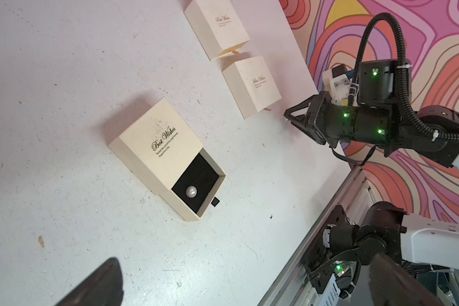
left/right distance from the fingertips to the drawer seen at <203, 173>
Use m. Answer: I'd say 0.053 metres left.
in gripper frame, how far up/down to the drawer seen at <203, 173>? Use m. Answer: Move 0.110 metres down.
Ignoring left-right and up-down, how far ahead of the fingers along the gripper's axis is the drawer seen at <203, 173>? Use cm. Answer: I'd say 21.2 centimetres.
